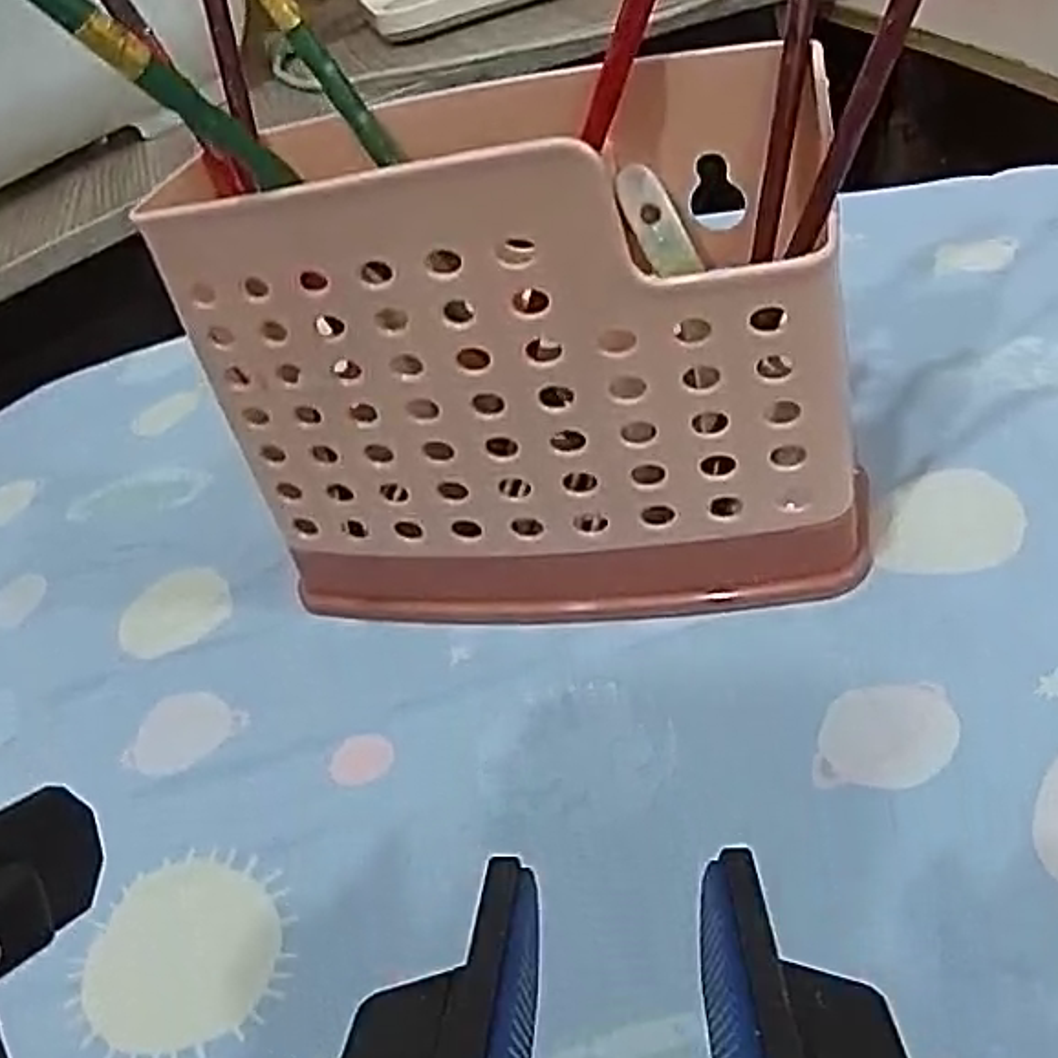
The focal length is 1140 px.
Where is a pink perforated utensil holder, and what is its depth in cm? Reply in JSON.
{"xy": [480, 421], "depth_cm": 30.0}
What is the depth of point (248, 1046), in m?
0.254
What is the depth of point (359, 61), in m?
0.667
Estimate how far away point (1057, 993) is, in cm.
22.3
